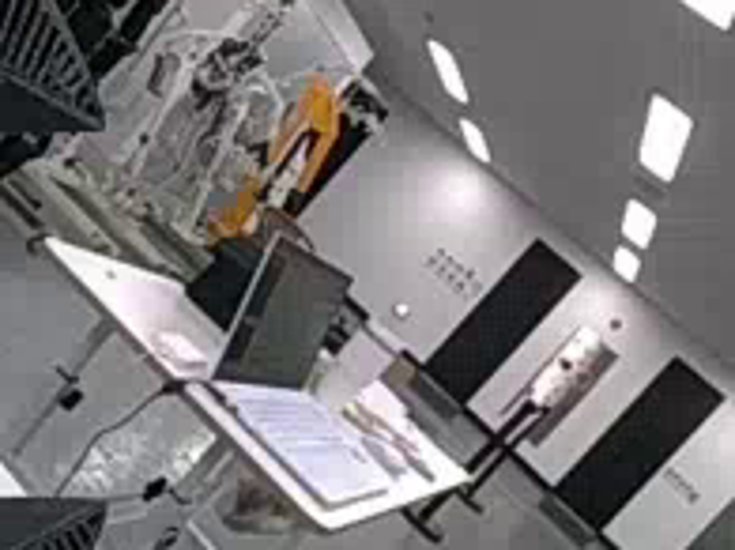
(1) i need the depth for the point at (684, 416)
Use cm. Return JSON.
Solution: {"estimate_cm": 890}
(2) depth from camera for the point at (555, 103)
Use cm. Return JSON.
Solution: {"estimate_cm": 618}
(3) Say the depth of the opened laptop near (284, 318). Use cm. Return JSON.
Solution: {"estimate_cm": 127}
